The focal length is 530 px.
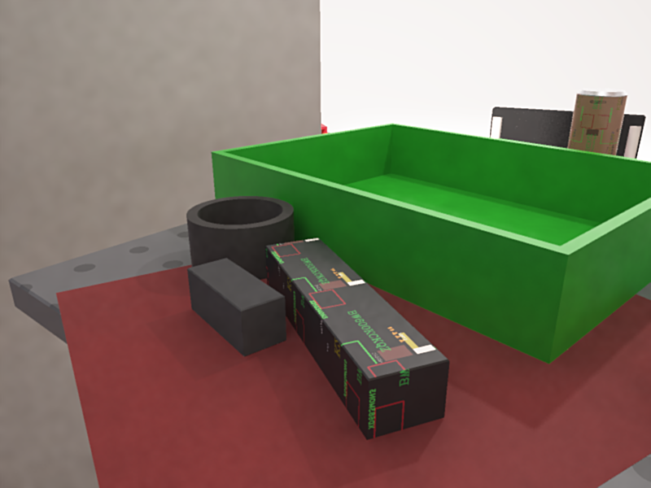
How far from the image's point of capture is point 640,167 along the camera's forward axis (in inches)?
20.98

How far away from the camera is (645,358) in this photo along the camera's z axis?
0.341 m

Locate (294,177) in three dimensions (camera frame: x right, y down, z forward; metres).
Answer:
(-0.028, -0.061, 0.484)

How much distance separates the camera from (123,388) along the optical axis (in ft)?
1.032

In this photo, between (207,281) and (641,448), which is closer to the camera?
(641,448)

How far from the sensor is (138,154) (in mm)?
823

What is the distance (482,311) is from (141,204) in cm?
63.7

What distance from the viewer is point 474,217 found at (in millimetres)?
594

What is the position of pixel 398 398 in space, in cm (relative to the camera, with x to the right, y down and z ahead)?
(3.7, 7.9, 27.0)

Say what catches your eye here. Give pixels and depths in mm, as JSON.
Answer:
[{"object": "box", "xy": [238, 306], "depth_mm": 336}]

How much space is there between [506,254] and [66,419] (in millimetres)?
768

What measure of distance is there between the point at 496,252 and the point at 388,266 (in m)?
0.100

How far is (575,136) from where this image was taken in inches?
24.51

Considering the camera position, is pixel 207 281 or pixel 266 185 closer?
pixel 207 281

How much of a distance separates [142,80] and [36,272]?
42.7 centimetres

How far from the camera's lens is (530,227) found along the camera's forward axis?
1.848 feet

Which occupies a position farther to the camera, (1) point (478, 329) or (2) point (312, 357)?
(1) point (478, 329)

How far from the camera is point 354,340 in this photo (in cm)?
29.2
